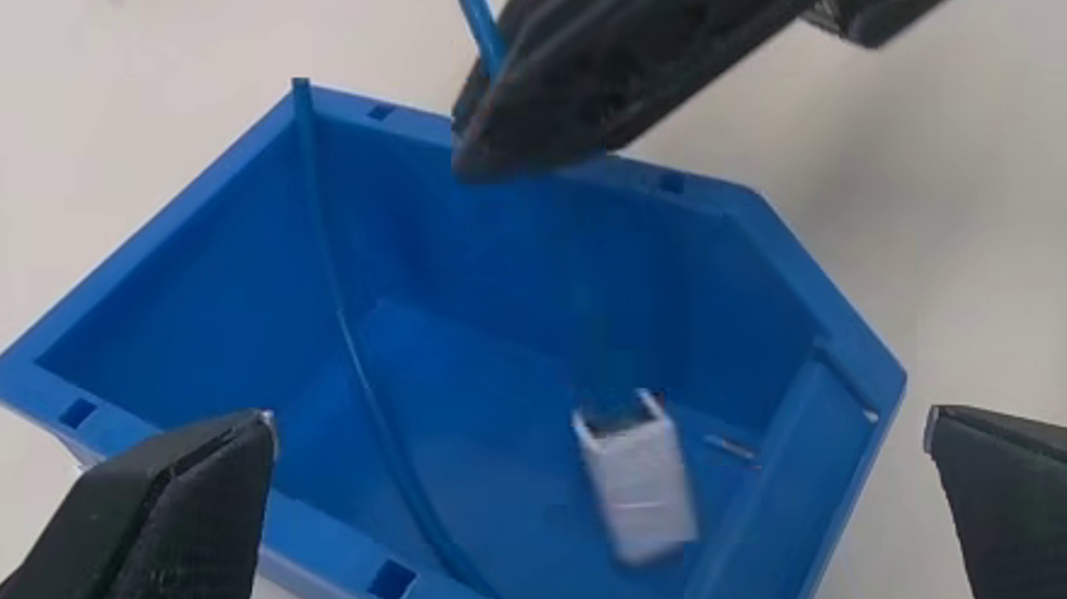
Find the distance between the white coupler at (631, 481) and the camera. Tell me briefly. Looks like 8.7 in.
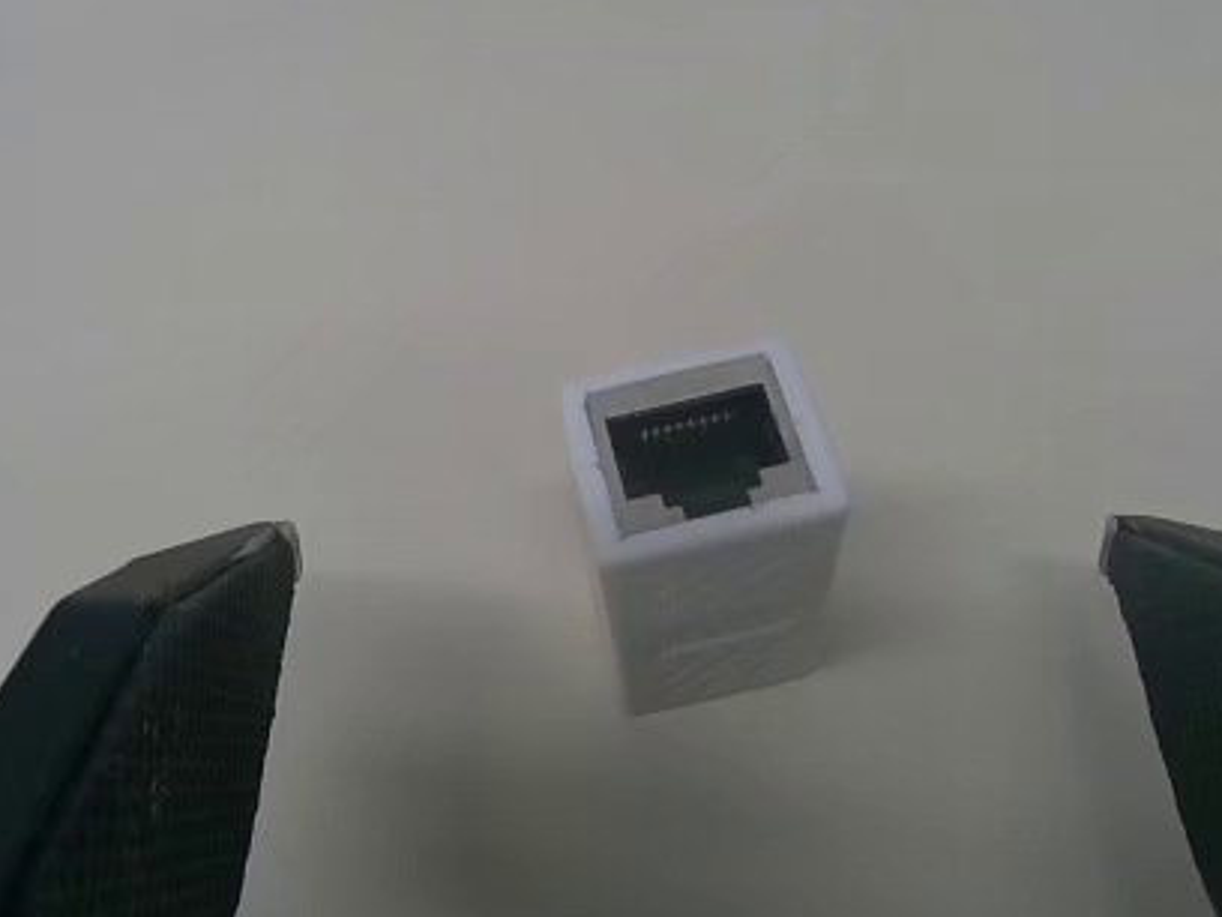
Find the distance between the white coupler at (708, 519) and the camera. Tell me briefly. Looks like 3.7 in.
